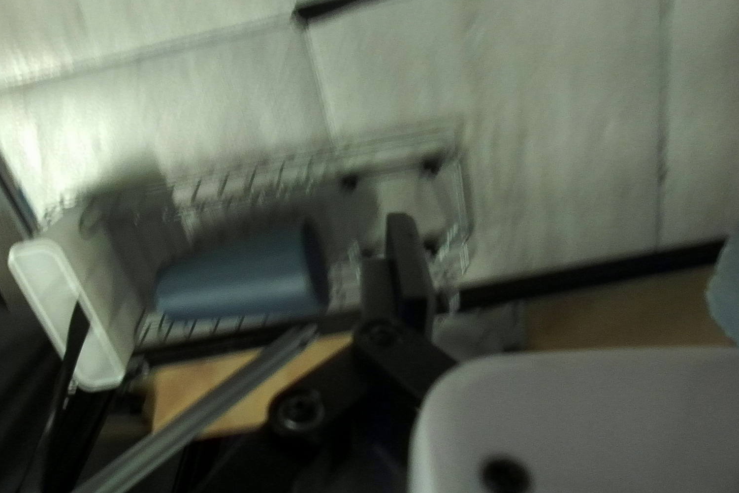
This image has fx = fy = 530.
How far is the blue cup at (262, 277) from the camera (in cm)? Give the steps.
True size ≈ 17.1 cm
Endpoints: (155, 299), (326, 265)
Apparent size = sqrt((326 - 155)^2 + (299 - 265)^2) = 174 px
Distance = focal length * true size / apparent size = 530 * 17.1 / 174 = 52.1 cm
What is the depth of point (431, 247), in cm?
54.4
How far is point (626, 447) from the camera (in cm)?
6.9
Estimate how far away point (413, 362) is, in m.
0.101
